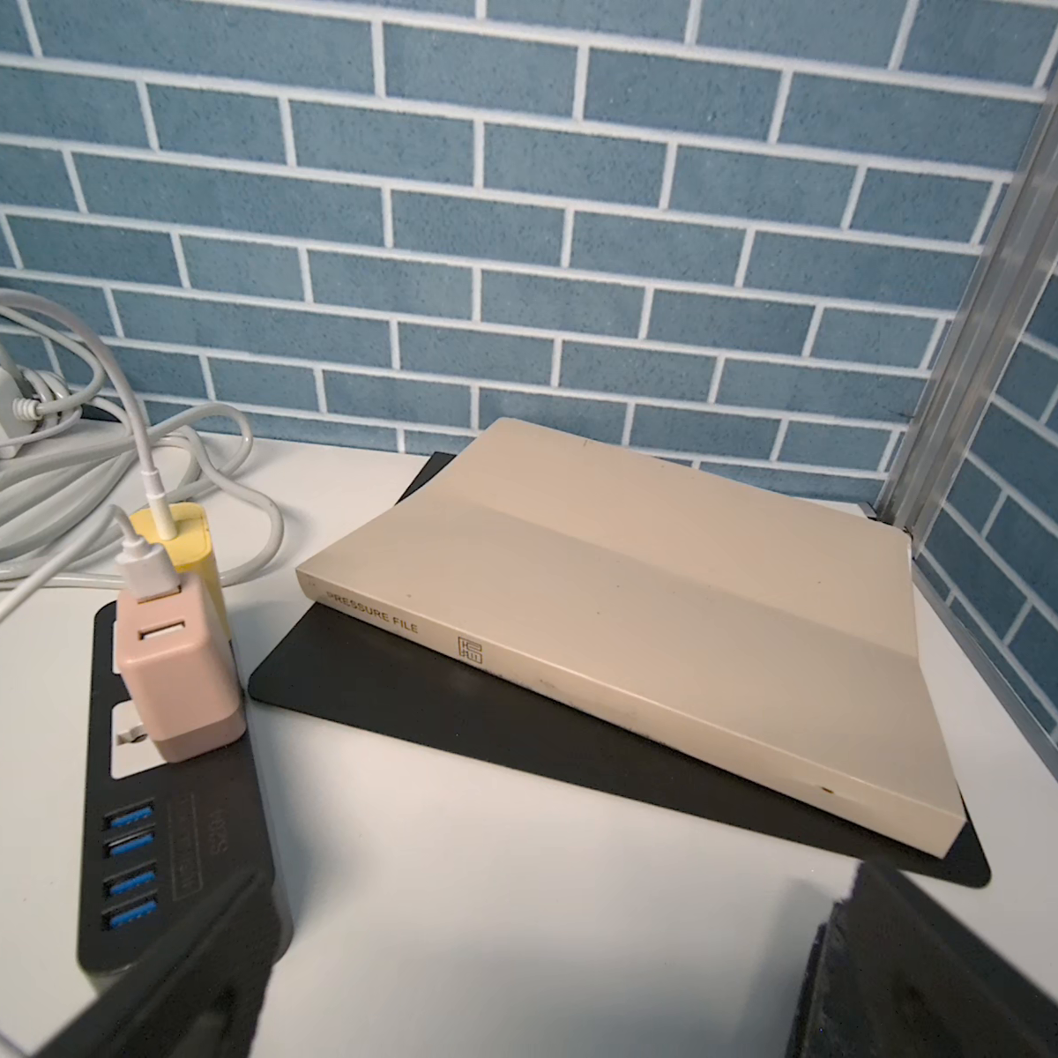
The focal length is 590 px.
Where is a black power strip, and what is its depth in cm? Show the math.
Pixel: (177, 828)
Edge pixels: (86, 789), (260, 796)
Span in pixels = √((260 - 86)² + (796 - 789)²) = 174 px
Physical span ≈ 5.7 cm
Distance = focal length × physical span / span in pixels = 590 × 5.7 / 174 = 19.3 cm
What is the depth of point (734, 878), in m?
0.221
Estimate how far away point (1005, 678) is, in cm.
40.3
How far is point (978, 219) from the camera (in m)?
0.404
